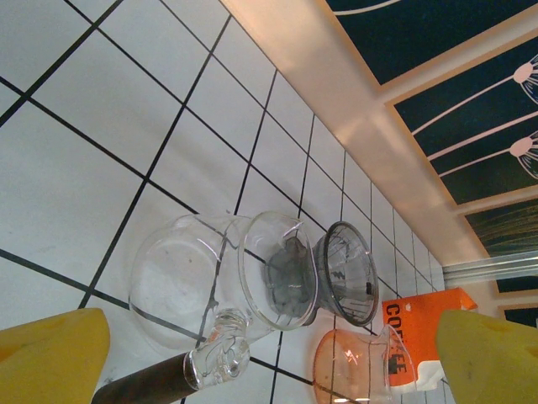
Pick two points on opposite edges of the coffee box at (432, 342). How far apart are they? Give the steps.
Actual span ~ 12.4 cm
Edge pixels: (427, 293), (437, 382)
Apparent span = sqrt((437 - 427)**2 + (382 - 293)**2) = 90 px
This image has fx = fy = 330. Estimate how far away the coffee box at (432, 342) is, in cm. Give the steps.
Depth = focal length * actual span / apparent span = 330 * 12.4 / 90 = 45.5 cm
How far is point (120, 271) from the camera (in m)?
0.244
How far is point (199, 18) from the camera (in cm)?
39.8
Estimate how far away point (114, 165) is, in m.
0.264
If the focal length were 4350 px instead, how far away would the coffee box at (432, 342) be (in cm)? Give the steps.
Depth = focal length * actual span / apparent span = 4350 * 12.4 / 90 = 599.3 cm
